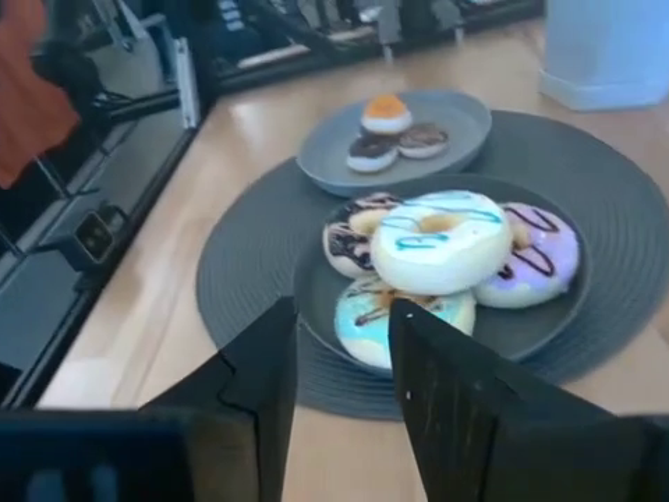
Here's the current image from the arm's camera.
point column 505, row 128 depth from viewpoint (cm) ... 46
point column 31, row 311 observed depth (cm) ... 44
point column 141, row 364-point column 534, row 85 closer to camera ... point column 141, row 364
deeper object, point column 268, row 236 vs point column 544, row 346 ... point column 268, row 236
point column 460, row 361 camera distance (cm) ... 7
